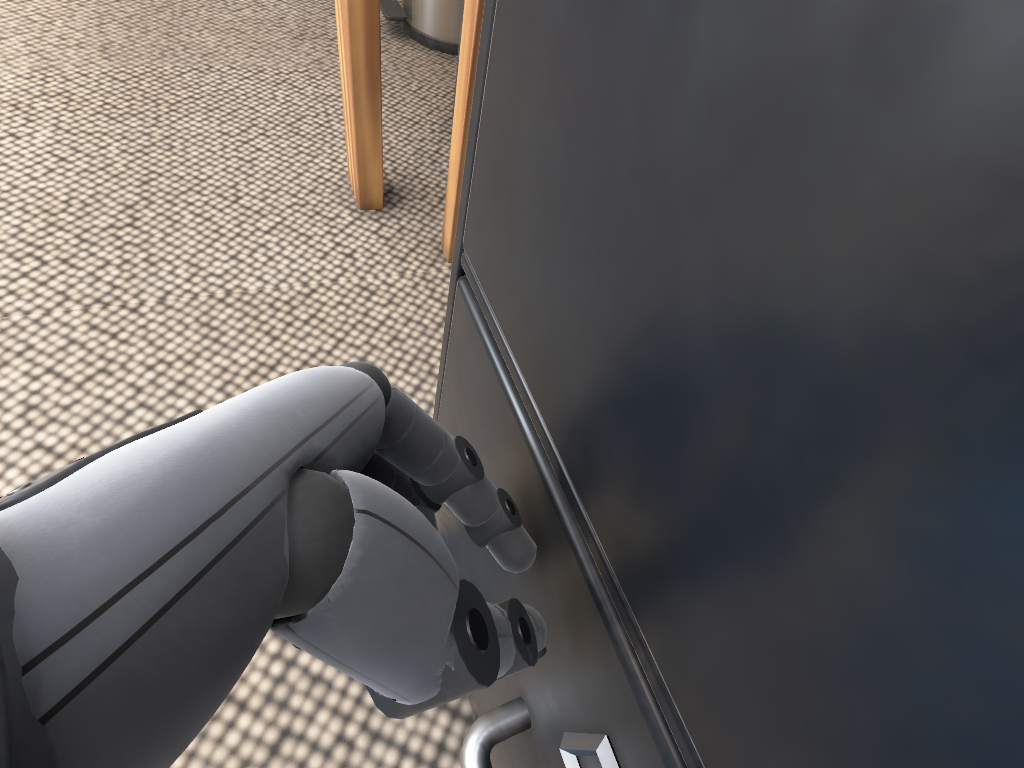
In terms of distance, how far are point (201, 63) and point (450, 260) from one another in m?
0.66

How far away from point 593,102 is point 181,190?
807 mm

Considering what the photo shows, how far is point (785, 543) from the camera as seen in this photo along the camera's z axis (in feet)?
0.26

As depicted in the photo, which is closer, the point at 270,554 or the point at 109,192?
the point at 270,554

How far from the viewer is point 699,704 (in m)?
0.11

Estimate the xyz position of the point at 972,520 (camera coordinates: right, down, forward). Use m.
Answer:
(0.051, 0.015, 0.054)

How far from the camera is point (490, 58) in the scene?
0.14 metres

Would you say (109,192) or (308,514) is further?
(109,192)

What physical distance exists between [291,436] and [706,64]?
90mm

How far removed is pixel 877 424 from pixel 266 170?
2.926ft

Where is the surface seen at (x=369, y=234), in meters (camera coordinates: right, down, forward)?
(-0.211, -0.222, 0.726)

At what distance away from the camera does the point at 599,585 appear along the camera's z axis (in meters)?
0.15

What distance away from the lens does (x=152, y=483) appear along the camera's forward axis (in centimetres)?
6.2

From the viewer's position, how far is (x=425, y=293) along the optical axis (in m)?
0.68

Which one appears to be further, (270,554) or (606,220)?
(606,220)

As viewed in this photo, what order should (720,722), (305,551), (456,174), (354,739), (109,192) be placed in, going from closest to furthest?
(305,551) < (720,722) < (354,739) < (456,174) < (109,192)

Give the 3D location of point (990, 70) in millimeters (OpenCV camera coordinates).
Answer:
(45, -29, 46)

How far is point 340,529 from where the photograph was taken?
0.08 meters

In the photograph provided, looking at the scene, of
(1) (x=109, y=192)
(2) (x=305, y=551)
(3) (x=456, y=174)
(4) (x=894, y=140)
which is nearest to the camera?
(4) (x=894, y=140)

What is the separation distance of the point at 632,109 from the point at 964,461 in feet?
0.25

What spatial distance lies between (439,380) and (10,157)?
81.5cm

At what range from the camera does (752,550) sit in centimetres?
8.5

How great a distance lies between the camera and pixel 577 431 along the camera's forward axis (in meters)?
0.14
